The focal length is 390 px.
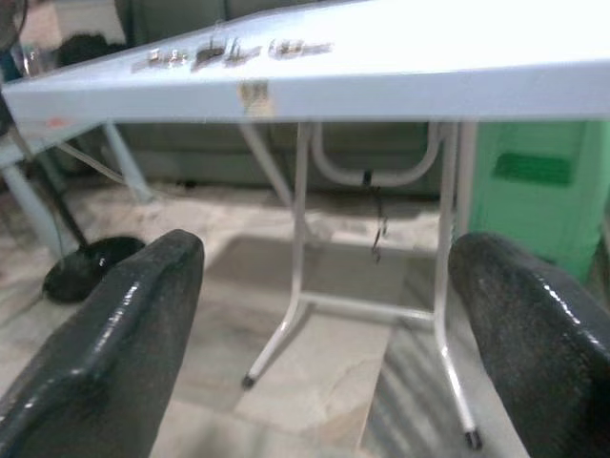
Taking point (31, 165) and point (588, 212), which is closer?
point (588, 212)

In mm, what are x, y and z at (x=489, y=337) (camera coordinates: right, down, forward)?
(40, 24, 83)

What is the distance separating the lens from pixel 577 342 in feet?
0.20

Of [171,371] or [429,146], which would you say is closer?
[171,371]

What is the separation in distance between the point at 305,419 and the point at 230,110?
0.71 metres

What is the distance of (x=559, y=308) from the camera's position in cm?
6.4

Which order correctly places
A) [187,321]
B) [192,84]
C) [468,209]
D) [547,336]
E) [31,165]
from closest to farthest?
[547,336], [187,321], [192,84], [468,209], [31,165]

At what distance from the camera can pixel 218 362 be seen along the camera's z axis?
0.98 m

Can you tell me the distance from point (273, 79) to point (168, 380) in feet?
0.95

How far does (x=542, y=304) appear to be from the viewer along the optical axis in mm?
67

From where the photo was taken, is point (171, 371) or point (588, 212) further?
point (588, 212)

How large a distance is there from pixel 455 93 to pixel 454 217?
56.6cm

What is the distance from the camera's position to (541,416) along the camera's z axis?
67 millimetres

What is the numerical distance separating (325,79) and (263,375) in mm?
791

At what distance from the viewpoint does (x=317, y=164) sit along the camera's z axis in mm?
884

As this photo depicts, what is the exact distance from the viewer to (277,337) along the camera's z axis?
94.2 cm

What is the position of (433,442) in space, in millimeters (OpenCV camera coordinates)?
(250, 423, 747)

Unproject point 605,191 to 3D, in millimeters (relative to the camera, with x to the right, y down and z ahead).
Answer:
(669, -71, 856)

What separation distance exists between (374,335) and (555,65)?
0.82 metres

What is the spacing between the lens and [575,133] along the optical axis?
83.9 centimetres

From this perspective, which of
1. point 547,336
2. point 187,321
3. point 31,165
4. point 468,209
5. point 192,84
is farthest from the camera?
point 31,165

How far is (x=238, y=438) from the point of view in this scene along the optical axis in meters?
0.82

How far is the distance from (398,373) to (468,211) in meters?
0.40
